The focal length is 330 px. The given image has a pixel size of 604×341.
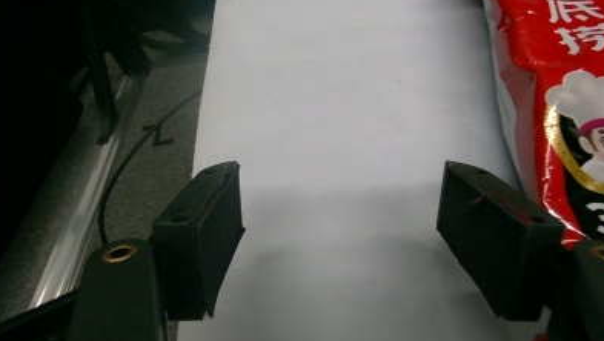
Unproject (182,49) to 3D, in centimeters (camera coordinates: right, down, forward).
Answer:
(-46.3, -46.8, 129.1)

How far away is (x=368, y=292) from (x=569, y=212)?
0.201ft

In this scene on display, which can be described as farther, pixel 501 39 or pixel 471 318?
pixel 501 39

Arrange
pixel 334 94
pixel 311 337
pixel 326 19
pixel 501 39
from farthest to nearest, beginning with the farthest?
pixel 326 19
pixel 334 94
pixel 501 39
pixel 311 337

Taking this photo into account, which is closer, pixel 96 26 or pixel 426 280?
pixel 426 280

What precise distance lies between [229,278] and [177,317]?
0.048m

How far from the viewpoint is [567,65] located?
0.104 metres

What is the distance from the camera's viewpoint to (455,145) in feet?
0.442

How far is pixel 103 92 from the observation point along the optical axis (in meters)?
1.129

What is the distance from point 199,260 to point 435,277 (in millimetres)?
78

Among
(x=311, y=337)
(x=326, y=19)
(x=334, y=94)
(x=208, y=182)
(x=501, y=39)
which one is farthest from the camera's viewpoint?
(x=326, y=19)

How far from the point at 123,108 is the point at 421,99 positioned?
4.021 ft

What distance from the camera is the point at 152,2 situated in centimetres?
118.3

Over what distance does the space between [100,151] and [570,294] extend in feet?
3.985

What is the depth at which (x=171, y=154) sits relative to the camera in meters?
1.005

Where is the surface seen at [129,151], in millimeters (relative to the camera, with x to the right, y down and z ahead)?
(-533, -60, 1041)

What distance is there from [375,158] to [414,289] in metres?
0.053

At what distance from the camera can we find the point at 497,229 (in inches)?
2.82

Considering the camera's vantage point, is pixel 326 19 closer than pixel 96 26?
Yes

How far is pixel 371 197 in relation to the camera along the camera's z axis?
12.9 cm

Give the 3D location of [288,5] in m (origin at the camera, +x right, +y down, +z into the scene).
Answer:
(-0.009, -0.106, 0.212)

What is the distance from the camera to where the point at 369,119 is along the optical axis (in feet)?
0.491

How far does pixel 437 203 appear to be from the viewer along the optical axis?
0.123m
